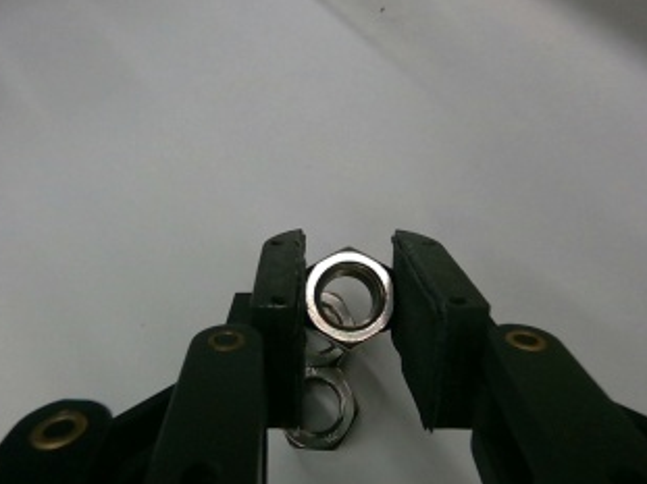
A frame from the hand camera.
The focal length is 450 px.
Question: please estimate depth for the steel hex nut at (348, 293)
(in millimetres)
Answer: 128 mm.

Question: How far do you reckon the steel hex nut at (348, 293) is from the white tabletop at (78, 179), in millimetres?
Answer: 111 mm.

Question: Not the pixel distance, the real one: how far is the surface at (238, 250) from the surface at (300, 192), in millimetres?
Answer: 29 mm.

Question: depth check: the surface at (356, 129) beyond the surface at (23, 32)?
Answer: Nope.

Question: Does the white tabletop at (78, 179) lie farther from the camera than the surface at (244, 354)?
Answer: Yep.

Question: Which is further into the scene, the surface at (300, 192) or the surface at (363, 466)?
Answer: The surface at (300, 192).

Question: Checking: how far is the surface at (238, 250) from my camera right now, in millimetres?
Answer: 148 mm.

